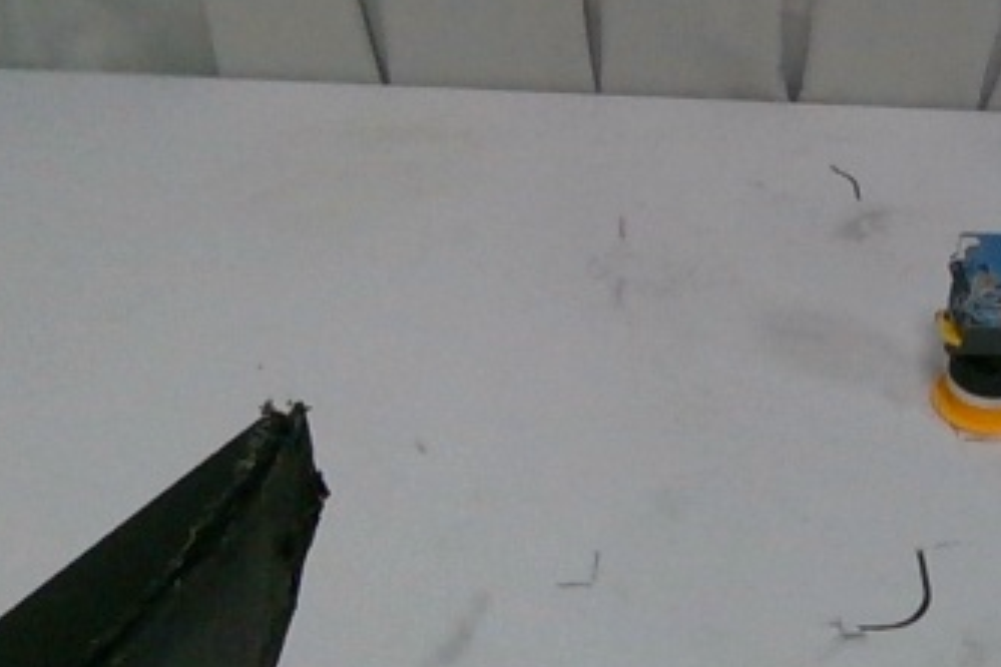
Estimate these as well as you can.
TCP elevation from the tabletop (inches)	10.2
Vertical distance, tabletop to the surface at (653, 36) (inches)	1.8
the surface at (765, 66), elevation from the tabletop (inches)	1.1
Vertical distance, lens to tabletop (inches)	13.0
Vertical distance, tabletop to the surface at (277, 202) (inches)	0.0
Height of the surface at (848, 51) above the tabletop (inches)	1.6
